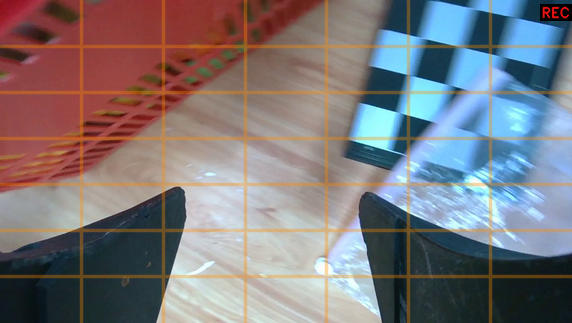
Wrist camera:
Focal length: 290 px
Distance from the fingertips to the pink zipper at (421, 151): 0.174 meters.
